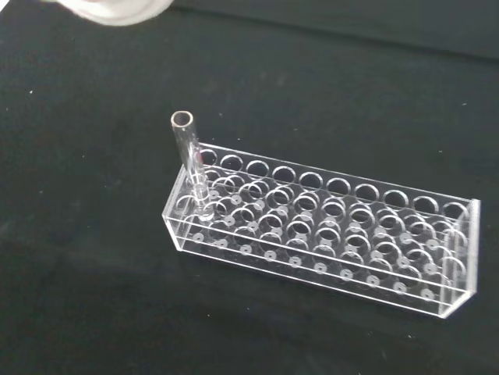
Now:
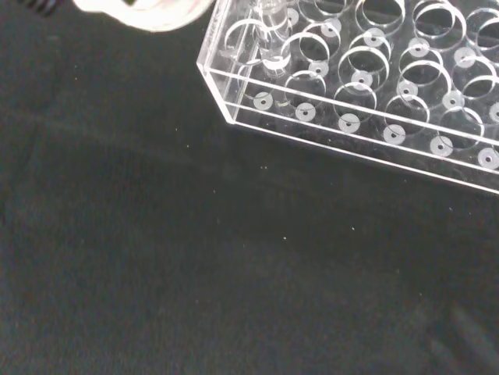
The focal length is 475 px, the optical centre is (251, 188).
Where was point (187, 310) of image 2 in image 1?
[148, 362]
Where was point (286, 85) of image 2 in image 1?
[211, 229]
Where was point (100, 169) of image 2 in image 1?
[99, 278]
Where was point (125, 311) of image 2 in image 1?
[109, 365]
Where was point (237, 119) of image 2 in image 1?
[183, 248]
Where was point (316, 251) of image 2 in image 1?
[227, 322]
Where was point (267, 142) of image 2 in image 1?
[200, 261]
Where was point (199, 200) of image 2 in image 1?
[159, 295]
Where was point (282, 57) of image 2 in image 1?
[208, 214]
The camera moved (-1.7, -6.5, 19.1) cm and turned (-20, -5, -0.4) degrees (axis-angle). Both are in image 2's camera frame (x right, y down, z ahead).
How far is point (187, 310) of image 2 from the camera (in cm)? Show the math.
Same point in image 1: (148, 362)
Lens distortion: small
With the camera's turn undone = (148, 362) rotated by (20, 5, 0.4) degrees = (195, 187)
Parallax in y = 187 − 310 = -123 px
Pixels from centre = 187 − 188 = -1 px
Depth = (focal length × move down − pixels from centre × move ahead) ÷ parallax = (475 × (-6.5) − (-1) × 19.1) ÷ (-123) = (-3087.5 − (-19.1)) ÷ (-123) = -3068.4 ÷ (-123) = 24.9 cm
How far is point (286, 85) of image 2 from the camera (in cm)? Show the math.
Same point in image 1: (211, 229)
Lens distortion: small
With the camera's turn undone = (211, 229) rotated by (20, 5, 0.4) degrees = (253, 60)
Parallax in x = 253 − 286 = -33 px
Pixels from centre = 253 − 251 = 2 px
Depth = (focal length × move right − pixels from centre × move ahead) ÷ parallax = (475 × (-1.7) − 2 × 19.1) ÷ (-33) = (-807.5 − 38.2) ÷ (-33) = -845.7 ÷ (-33) = 25.6 cm
